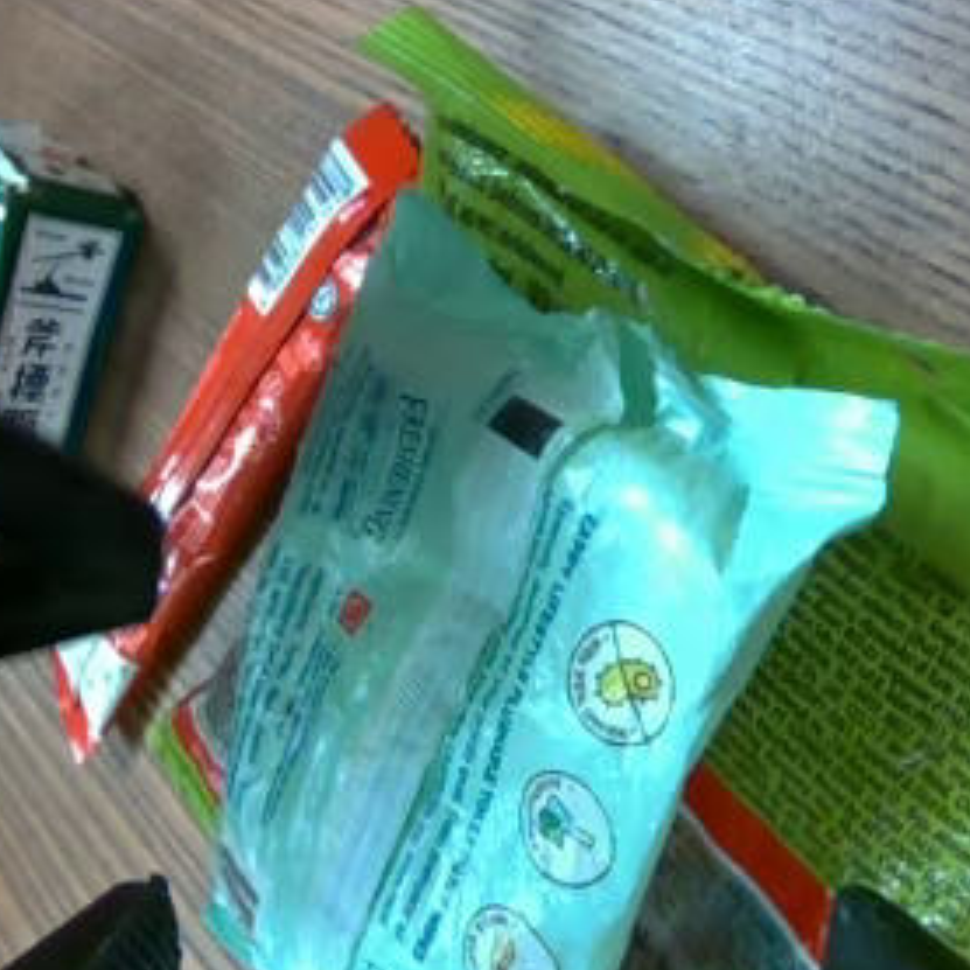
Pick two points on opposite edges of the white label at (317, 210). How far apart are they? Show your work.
Actual size ≈ 3.2 cm
Edge pixels: (257, 302), (352, 159)
Apparent size = √((352 − 257)² + (302 − 159)²) = 172 px
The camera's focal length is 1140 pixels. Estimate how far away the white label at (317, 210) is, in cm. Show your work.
Distance = focal length × actual size / apparent size = 1140 × 3.2 / 172 = 21.2 cm
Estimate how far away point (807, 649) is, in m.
0.136
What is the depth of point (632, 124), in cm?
17.6
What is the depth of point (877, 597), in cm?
13.0
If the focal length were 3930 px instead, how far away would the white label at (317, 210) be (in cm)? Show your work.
Distance = focal length × actual size / apparent size = 3930 × 3.2 / 172 = 73.1 cm
